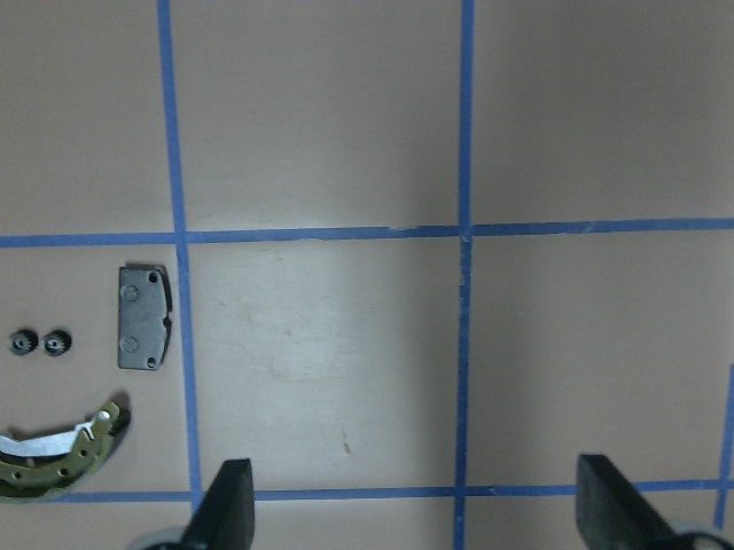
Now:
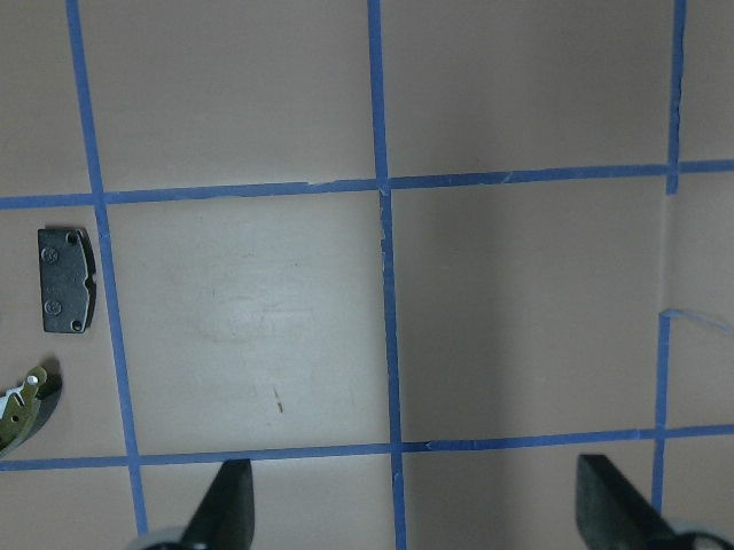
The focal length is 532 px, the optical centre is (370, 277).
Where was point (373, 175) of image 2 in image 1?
[455, 222]
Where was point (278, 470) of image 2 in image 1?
[340, 510]
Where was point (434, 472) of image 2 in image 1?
[498, 517]
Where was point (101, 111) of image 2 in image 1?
[187, 151]
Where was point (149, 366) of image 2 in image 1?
[220, 403]
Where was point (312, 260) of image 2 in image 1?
[389, 304]
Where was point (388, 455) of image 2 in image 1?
[451, 498]
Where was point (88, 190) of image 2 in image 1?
[171, 229]
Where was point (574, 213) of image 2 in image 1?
[650, 266]
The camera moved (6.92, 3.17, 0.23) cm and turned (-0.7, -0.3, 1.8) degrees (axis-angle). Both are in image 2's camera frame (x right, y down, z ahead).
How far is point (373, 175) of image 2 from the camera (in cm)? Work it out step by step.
Same point in image 1: (455, 222)
Lens distortion: small
With the camera's turn undone = (455, 222) rotated by (0.7, 0.3, -1.8) degrees = (456, 213)
Disparity in x = 456 − 373 = 83 px
Pixels from centre = 456 − 370 = 86 px
Depth = (focal length × move right − pixels from centre × move ahead) / disparity = (532 × 6.92 − 86 × 0.23) / 83 = (3681.44 − 19.78) / 83 = 3661.66 / 83 = 44.1 cm
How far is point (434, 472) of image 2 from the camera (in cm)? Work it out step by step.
Same point in image 1: (498, 517)
Lens distortion: small
With the camera's turn undone = (498, 517) rotated by (0.7, 0.3, -1.8) degrees = (508, 505)
Disparity in x = 508 − 434 = 74 px
Pixels from centre = 508 − 370 = 138 px
Depth = (focal length × move right − pixels from centre × move ahead) / disparity = (532 × 6.92 − 138 × 0.23) / 74 = (3681.44 − 31.74) / 74 = 3649.7 / 74 = 49.3 cm
